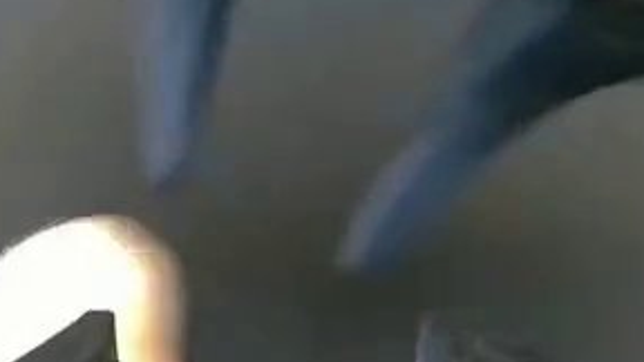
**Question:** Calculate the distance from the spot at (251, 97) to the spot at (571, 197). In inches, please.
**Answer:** 3.7 in

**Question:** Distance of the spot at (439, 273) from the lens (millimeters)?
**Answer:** It's roughly 180 mm from the lens.

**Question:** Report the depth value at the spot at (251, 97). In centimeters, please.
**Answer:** That's 22.4 cm.

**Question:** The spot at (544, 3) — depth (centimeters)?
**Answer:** Roughly 12.1 cm.

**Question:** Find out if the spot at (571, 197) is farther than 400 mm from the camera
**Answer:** nope

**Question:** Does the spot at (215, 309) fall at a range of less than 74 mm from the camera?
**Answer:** nope

